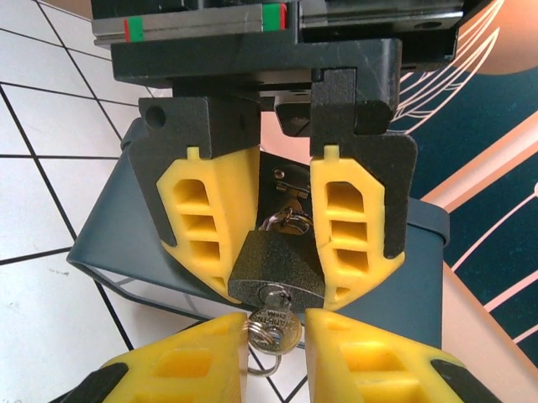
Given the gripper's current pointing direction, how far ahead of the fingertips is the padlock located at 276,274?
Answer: 1.7 cm.
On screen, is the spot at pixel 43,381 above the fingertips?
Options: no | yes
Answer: no
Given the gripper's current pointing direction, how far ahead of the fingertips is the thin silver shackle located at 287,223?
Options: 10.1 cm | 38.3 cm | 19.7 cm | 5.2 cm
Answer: 5.2 cm
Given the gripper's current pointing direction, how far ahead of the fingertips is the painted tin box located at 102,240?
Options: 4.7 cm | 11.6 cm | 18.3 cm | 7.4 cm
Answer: 4.7 cm
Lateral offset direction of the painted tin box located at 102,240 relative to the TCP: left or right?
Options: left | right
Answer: left
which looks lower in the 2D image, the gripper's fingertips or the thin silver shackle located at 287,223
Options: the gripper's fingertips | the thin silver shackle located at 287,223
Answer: the gripper's fingertips
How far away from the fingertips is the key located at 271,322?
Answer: 0.4 cm.
